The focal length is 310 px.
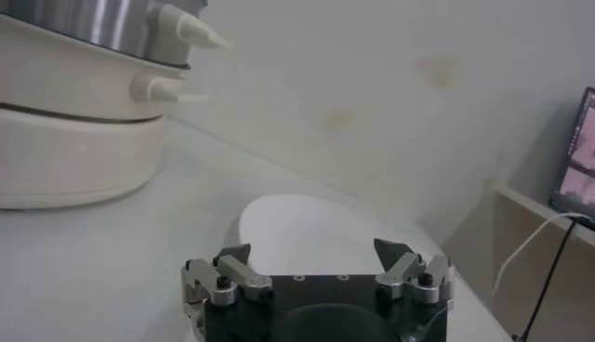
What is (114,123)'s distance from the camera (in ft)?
0.888

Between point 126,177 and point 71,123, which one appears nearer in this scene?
point 71,123

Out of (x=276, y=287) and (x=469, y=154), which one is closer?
(x=276, y=287)

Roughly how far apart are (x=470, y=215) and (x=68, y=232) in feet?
2.489

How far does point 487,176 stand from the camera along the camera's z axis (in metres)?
0.693

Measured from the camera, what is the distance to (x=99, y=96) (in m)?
0.243

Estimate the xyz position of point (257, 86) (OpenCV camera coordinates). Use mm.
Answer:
(-92, -192, 655)

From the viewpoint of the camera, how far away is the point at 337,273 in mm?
357

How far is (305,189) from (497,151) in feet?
1.453

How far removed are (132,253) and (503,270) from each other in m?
0.776

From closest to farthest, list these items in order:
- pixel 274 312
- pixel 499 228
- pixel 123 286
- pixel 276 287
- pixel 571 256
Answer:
1. pixel 274 312
2. pixel 276 287
3. pixel 123 286
4. pixel 571 256
5. pixel 499 228

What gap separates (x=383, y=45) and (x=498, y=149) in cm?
34.6

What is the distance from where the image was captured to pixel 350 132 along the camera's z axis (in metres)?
0.676

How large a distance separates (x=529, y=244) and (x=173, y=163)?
0.690m

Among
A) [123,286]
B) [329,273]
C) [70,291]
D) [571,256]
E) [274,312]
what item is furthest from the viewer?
[571,256]

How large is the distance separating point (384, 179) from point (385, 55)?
10.56 inches

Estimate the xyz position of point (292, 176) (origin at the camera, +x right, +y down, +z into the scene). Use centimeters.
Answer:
(-1.6, -0.1, 65.2)

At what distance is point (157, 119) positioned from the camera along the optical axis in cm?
32.9

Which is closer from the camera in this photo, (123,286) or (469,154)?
(123,286)

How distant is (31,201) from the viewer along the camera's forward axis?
0.245 m

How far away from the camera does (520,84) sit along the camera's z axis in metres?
0.635

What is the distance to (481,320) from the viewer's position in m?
0.399

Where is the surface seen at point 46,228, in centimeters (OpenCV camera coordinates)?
(-21.0, 4.3, 25.1)
